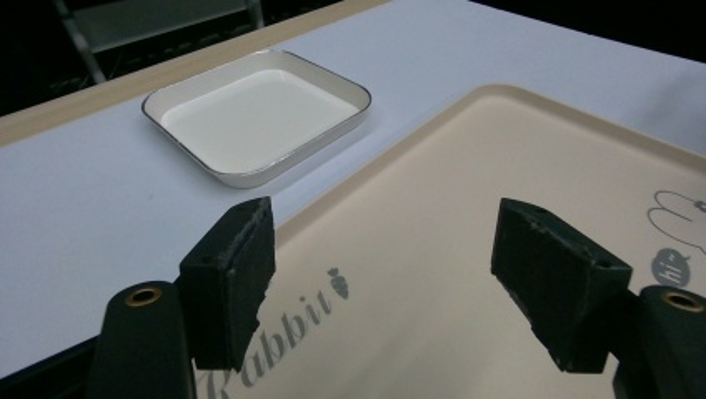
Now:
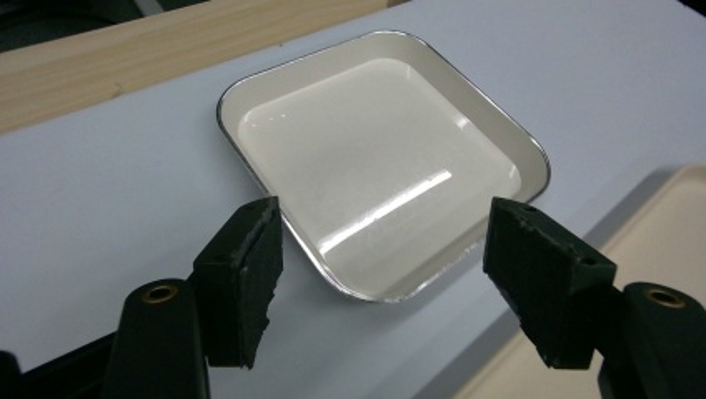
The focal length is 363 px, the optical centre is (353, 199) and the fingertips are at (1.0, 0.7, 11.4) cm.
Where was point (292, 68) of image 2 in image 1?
[196, 80]
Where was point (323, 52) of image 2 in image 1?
[217, 68]
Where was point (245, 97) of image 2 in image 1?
[164, 101]
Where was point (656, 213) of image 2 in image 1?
[459, 117]
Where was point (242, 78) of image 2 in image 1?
[159, 89]
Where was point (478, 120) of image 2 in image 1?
[329, 88]
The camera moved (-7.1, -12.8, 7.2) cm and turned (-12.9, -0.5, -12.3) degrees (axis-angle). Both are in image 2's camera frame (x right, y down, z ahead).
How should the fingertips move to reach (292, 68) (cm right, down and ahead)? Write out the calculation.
In image 1: (196, 80)
Lens distortion: small
Without the rotation = (196, 80) rotated by (12.9, 0.5, 12.3) degrees = (223, -54)
Parallax in y = -54 - 68 = -122 px
Pixels from centre = -54 - 199 = -253 px
Depth = (focal length · move down - pixels from centre · move ahead) / parallax = (363 · (-12.8) - (-253) · 7.2) / (-122) = (-4646.4 - (-1821.6)) / (-122) = -2824.8 / (-122) = 23.2 cm
Right of the camera = (x - centre x) · depth / focal length = (292 - 353) · 23.2 / 363 = -3.9 cm
Down from the camera = (y - centre y) · depth / focal length = (68 - 199) · 23.2 / 363 = -8.4 cm
From the fingertips = (right, down, depth) - fingertips = (-3.9, -8.4, 23.2) - (1.0, 0.7, 11.4) = (-4.9, -9.1, 11.8) cm
Between the fingers? no
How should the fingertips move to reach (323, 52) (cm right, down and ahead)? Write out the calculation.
In image 1: (217, 68)
Lens distortion: small
Without the rotation = (217, 68) rotated by (12.9, 0.5, 12.3) degrees = (248, -64)
Parallax in y = -64 - 52 = -116 px
Pixels from centre = -64 - 199 = -263 px
Depth = (focal length · move down - pixels from centre · move ahead) / parallax = (363 · (-12.8) - (-263) · 7.2) / (-116) = (-4646.4 - (-1893.6)) / (-116) = -2752.8 / (-116) = 23.7 cm
Right of the camera = (x - centre x) · depth / focal length = (323 - 353) · 23.7 / 363 = -2.0 cm
Down from the camera = (y - centre y) · depth / focal length = (52 - 199) · 23.7 / 363 = -9.6 cm
From the fingertips = (right, down, depth) - fingertips = (-2.0, -9.6, 23.7) - (1.0, 0.7, 11.4) = (-3.0, -10.3, 12.3) cm
Between the fingers? no
